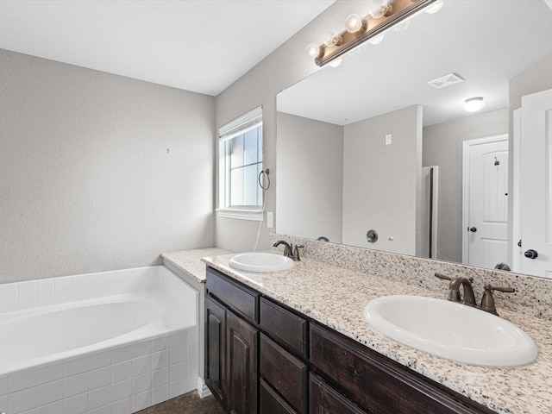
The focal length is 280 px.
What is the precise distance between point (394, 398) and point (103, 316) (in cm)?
261

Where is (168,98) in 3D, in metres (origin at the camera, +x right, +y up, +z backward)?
(-1.13, 1.13, -2.98)

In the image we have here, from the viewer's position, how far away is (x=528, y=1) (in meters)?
0.99

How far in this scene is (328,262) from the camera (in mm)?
1754

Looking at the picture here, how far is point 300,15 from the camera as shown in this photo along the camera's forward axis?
6.02 feet

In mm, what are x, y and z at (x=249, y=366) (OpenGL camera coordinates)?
(-129, -786, -1397)

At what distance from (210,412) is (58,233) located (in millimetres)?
1953

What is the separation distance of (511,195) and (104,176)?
2968mm

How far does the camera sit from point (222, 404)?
5.55ft

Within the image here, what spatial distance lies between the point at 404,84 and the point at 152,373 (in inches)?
91.8

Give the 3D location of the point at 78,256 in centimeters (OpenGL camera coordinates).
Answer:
(-179, -45, -257)

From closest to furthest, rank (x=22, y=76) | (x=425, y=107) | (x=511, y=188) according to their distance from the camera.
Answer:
(x=511, y=188)
(x=425, y=107)
(x=22, y=76)

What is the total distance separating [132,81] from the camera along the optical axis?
2783 mm

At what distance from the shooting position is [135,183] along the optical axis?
2820 mm

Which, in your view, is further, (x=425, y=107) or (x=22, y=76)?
(x=22, y=76)

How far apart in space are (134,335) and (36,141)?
72.1 inches

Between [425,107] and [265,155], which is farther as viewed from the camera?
[265,155]

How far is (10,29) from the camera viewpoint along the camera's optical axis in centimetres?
201

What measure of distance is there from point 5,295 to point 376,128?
3028 millimetres

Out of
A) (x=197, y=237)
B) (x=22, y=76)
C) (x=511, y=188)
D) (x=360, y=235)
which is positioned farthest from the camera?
(x=197, y=237)

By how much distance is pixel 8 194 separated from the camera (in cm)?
230

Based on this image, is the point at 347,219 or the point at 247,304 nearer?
the point at 247,304

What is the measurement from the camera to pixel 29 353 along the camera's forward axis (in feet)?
7.06
